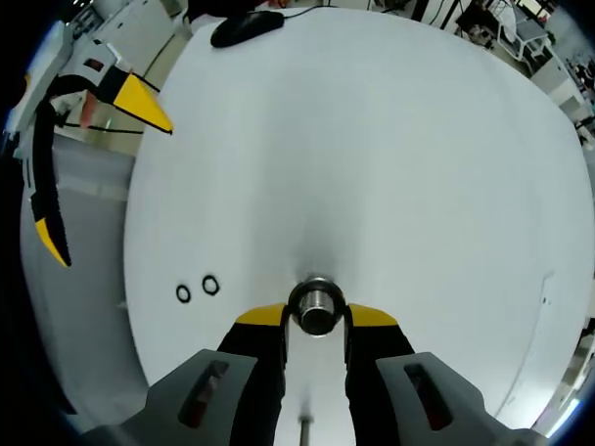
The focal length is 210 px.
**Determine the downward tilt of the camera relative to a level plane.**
82 deg.

